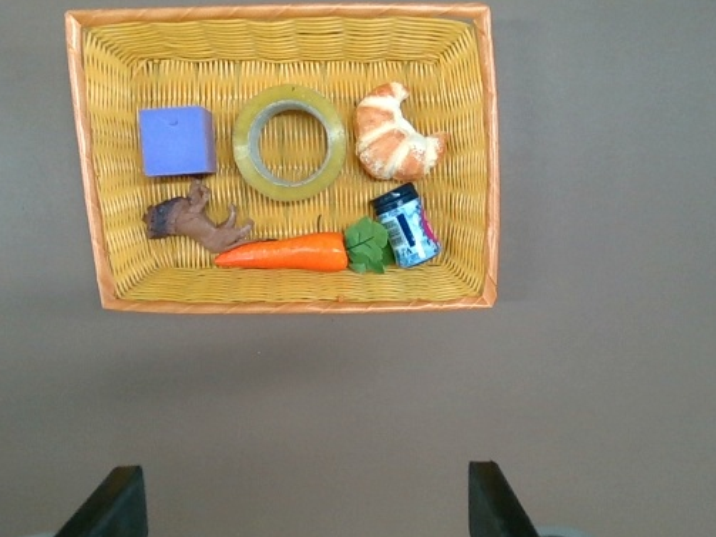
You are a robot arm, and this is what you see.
**Moving the purple cube @ x=175, y=134 only sideways to close the gap with the tape, does it go right or left?
A. left
B. right**
B. right

**Which would be harder to squeeze onto a nearly full shelf, the tape or the purple cube @ x=175, y=134?
A. the tape
B. the purple cube**
A. the tape

**If the yellow basket @ x=214, y=59 were slid sideways to the nearer side edge of the photo, which edge would it reach, left or right?
A. right
B. left**
B. left

**Spin the picture a full turn in its own plane. Which side of the tape is the purple cube @ x=175, y=134 on then, left or right?
A. right
B. left**
B. left

**If this photo were placed immediately to the left of another photo, would the yellow basket @ x=214, y=59 be closer to the join than to this photo's outer edge?
A. no
B. yes**
A. no

